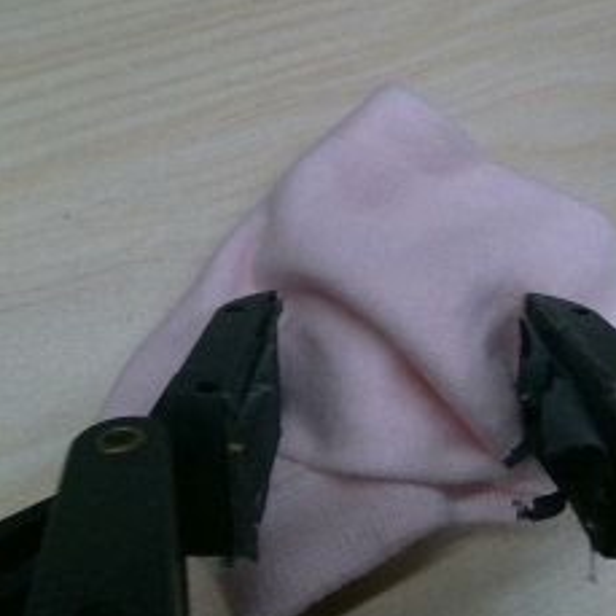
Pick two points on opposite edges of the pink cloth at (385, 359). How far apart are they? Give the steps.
Actual span ≈ 6.9 cm
Opposite edges: (274, 190), (491, 521)
Span in the image = √((491 − 274)² + (521 − 190)²) = 396 px
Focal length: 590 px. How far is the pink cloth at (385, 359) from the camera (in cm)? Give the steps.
Depth = focal length × actual span ÷ span in the image = 590 × 6.9 ÷ 396 = 10.3 cm
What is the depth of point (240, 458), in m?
0.069
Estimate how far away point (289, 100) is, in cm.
13.5
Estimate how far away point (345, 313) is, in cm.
9.8
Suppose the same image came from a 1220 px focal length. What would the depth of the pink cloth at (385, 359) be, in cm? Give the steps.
Depth = focal length × actual span ÷ span in the image = 1220 × 6.9 ÷ 396 = 21.3 cm
